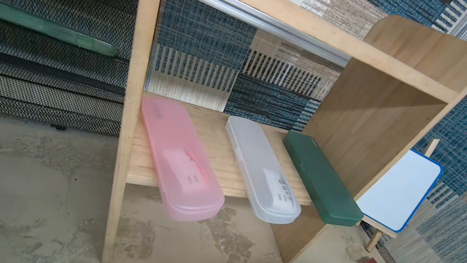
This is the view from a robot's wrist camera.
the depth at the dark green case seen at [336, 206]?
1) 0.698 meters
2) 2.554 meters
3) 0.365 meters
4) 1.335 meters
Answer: 3)
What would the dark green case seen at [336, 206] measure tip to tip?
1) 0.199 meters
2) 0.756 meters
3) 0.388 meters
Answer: 1)
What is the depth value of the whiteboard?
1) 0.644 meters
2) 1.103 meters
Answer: 1)
